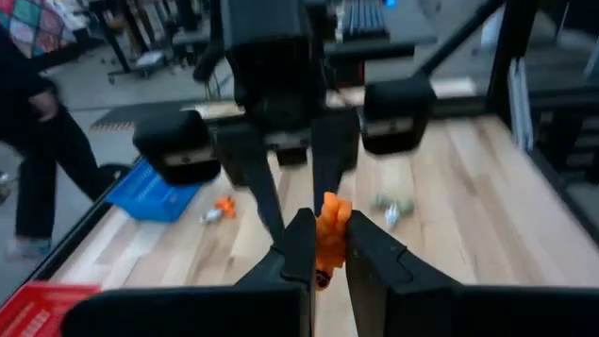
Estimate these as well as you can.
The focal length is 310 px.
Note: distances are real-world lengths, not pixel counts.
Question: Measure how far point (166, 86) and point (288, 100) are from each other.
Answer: approx. 384 cm

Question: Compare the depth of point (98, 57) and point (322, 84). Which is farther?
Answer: point (98, 57)

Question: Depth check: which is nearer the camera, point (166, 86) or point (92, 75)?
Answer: point (166, 86)

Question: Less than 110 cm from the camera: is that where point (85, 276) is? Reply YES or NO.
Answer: YES

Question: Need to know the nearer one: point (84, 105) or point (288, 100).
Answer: point (288, 100)

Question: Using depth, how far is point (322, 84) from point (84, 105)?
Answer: approx. 425 cm

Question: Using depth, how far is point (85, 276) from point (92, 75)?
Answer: approx. 501 cm

